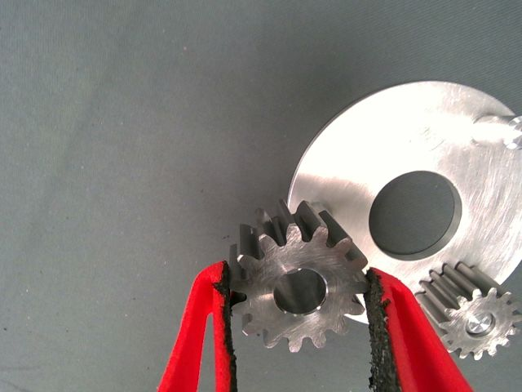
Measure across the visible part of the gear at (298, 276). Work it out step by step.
Actual size ~ 3.8 cm
Edges: (232, 276), (364, 276)
Size in pixels = 364 - 232 = 132 px
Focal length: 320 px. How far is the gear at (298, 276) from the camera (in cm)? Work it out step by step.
Distance = focal length * actual size / size in pixels = 320 * 3.8 / 132 = 9.2 cm
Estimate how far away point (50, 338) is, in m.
0.19
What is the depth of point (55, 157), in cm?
15.7
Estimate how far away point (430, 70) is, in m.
0.15
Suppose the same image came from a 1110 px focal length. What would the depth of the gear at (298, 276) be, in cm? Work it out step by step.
Distance = focal length * actual size / size in pixels = 1110 * 3.8 / 132 = 32.0 cm
